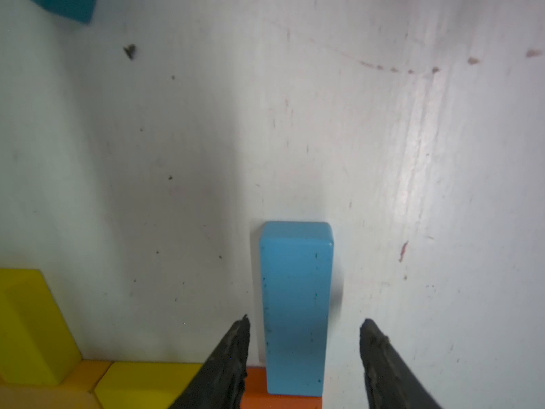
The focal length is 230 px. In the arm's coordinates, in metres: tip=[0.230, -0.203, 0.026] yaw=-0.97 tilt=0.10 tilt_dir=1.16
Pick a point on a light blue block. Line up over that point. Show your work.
Light blue block: pixel (296, 308)
Going straight down, the gripper lands at: (305, 319)
Offset right in the picture ~ -0.005 m
Offset up in the picture ~ 0.006 m
Picture right, in the arm's axes = (cos(yaw), sin(yaw)) = (cos(-0.97), sin(-0.97)) = (0.565, -0.825)
Picture up, in the arm's axes = (-sin(yaw), cos(yaw)) = (0.825, 0.565)
Move = offset right * picture right + offset up * picture up = -0.005 * (0.565, -0.825) + 0.006 * (0.825, 0.565) = (0.002, 0.008) m
Goal = tip + move = (0.230, -0.203) + (0.002, 0.008) = (0.232, -0.195) m
Length of the move = sqrt(0.002**2 + 0.008**2) = 0.008 m
Lined up before the move (within 0.02 m)? 0.008 < 0.02, so yes
